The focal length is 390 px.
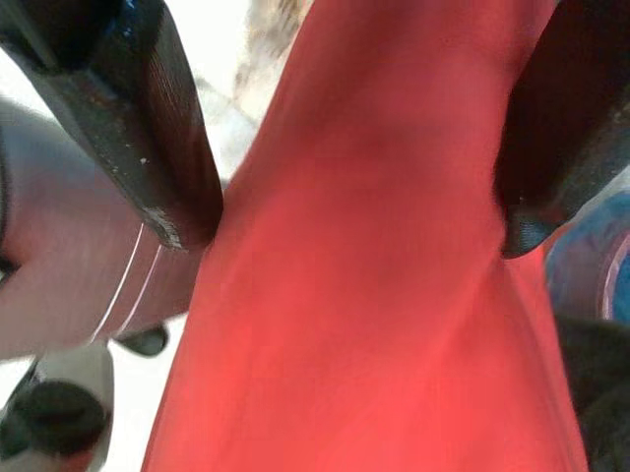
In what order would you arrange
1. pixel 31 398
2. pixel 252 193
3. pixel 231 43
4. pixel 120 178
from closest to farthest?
pixel 120 178, pixel 252 193, pixel 31 398, pixel 231 43

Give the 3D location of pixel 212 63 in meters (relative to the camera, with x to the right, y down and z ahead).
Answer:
(-0.170, -0.288, 0.631)

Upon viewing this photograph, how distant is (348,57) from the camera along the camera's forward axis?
0.275ft

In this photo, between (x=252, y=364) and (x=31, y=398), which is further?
(x=31, y=398)

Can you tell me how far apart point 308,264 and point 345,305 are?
0.034ft

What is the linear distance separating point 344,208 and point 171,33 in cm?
4.1

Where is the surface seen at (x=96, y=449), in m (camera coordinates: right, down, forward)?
(-0.210, 0.202, 0.370)

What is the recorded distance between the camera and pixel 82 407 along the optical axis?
14.56 inches

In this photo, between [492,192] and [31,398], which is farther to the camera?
[31,398]

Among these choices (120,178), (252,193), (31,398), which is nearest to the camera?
(120,178)

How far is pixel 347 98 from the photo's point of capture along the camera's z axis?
0.258ft

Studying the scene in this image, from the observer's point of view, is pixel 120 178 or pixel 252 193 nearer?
pixel 120 178

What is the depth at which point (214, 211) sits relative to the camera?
3.26 inches

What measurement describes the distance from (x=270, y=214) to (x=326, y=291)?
0.072 feet

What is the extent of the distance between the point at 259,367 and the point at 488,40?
0.263ft

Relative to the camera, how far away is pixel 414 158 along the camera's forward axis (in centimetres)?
7.6

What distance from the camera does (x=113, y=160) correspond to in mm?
60

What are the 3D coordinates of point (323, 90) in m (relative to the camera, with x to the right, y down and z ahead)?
(0.002, -0.032, 0.083)

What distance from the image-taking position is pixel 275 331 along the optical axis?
72 mm

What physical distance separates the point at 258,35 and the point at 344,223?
65.9 centimetres

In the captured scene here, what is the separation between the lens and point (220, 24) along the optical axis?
62.8cm

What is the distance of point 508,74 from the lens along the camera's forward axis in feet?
0.260

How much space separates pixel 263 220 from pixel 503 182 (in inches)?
1.95
